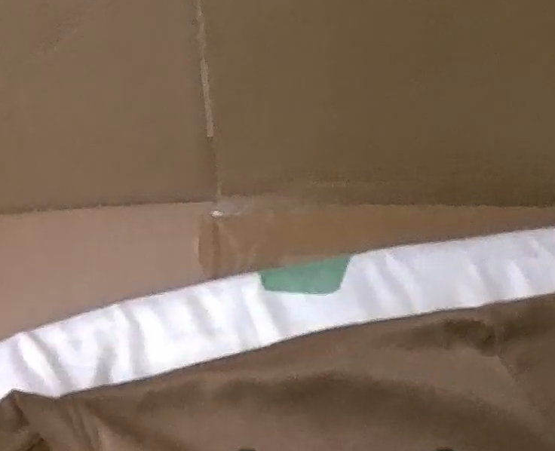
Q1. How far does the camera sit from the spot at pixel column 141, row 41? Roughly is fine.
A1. The z-distance from the camera to the spot at pixel column 141, row 41 is 0.23 meters.

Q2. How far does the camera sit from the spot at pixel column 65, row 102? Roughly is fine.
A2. The z-distance from the camera to the spot at pixel column 65, row 102 is 0.26 meters.

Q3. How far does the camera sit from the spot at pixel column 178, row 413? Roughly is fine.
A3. The z-distance from the camera to the spot at pixel column 178, row 413 is 0.20 meters.

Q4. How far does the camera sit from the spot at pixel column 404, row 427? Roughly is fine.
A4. The z-distance from the camera to the spot at pixel column 404, row 427 is 0.21 meters.

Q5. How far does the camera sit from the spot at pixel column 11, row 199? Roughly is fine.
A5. The z-distance from the camera to the spot at pixel column 11, row 199 is 0.31 meters.

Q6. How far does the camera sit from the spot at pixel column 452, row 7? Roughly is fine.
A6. The z-distance from the camera to the spot at pixel column 452, row 7 is 0.21 meters.

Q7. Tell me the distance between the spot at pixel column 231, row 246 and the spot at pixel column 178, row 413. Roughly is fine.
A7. The actual distance between the spot at pixel column 231, row 246 and the spot at pixel column 178, row 413 is close to 0.11 meters.

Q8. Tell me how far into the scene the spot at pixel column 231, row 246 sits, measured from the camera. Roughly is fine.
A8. The z-distance from the camera to the spot at pixel column 231, row 246 is 0.30 meters.

